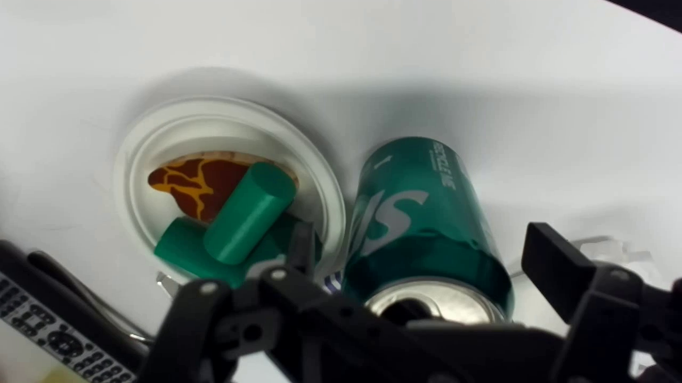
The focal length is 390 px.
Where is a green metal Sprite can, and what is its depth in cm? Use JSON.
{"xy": [424, 267], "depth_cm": 12.9}
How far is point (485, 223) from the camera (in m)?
0.167
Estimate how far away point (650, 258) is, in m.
0.231
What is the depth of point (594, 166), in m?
0.230
